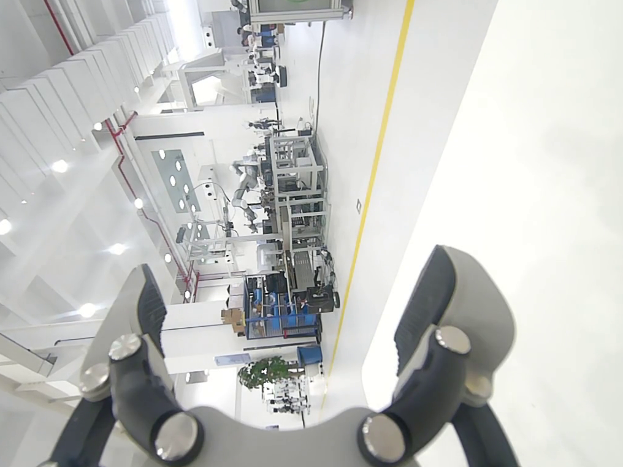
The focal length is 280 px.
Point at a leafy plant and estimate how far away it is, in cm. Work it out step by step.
Position in the image: (271, 369)
Edge pixels: (239, 380), (287, 364)
Size in the image = sqrt((287 - 239)^2 + (380 - 364)^2) = 51 px
True size ≈ 111.9 cm
Depth = focal length * true size / size in the image = 280 * 111.9 / 51 = 614.4 cm
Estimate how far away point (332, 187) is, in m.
3.93
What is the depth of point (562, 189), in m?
0.22
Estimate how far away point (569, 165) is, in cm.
20.9
